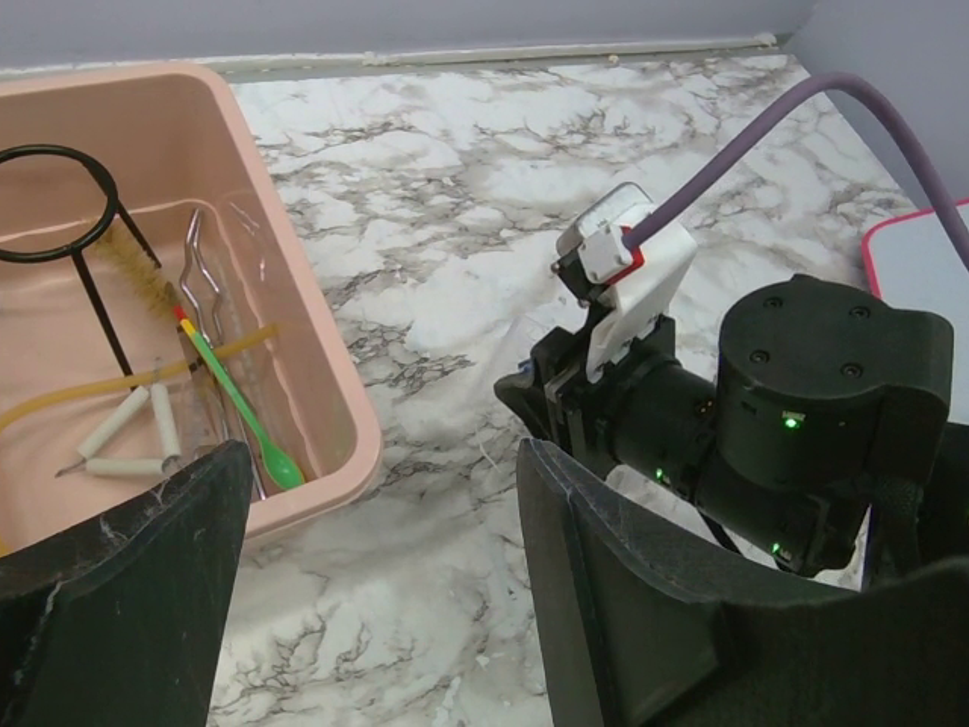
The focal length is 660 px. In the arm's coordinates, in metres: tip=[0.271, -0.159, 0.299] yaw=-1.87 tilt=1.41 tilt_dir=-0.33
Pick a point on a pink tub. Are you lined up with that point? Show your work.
Pink tub: at (324, 409)
Going straight down, the gripper lands at: (315, 644)
Error right in the image ≈ -0.008 m
Error up in the image ≈ 0.102 m
Image right, in the arm's axes = (cos(yaw), sin(yaw)) = (cos(-1.87), sin(-1.87)) = (-0.295, -0.956)
Image up, in the arm's axes = (-sin(yaw), cos(yaw)) = (0.956, -0.295)
Move = error right × image right + error up × image up = -0.008 × (-0.295, -0.956) + 0.102 × (0.956, -0.295) = (0.100, -0.022) m
Goal = tip + move = (0.271, -0.159) + (0.100, -0.022) = (0.371, -0.181) m
Length of the move = √(0.100² + (-0.022)²) = 0.102 m
Lined up (within 0.02 m)? 0.102 ≥ 0.02, so no
